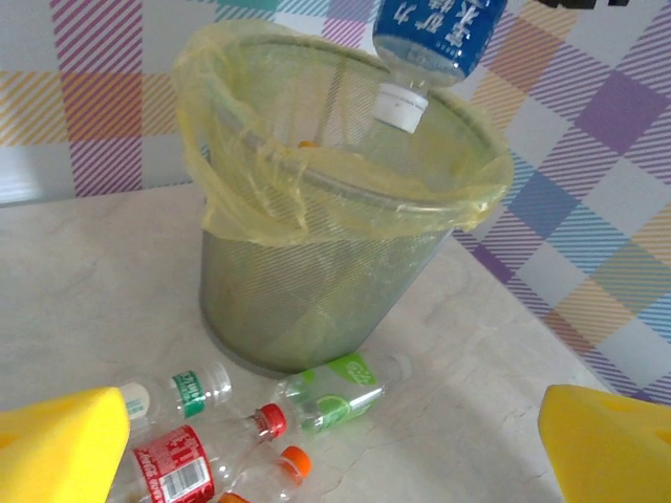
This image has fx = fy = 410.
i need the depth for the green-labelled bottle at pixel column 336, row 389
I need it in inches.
15.8 inches

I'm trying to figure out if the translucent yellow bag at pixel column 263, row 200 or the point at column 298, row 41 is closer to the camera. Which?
The translucent yellow bag at pixel column 263, row 200

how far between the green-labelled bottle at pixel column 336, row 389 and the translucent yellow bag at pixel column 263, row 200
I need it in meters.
0.217 meters

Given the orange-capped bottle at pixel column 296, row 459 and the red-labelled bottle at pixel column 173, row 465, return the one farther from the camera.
The orange-capped bottle

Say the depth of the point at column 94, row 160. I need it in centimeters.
53.7 centimeters

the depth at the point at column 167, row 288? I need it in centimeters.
49.1 centimeters

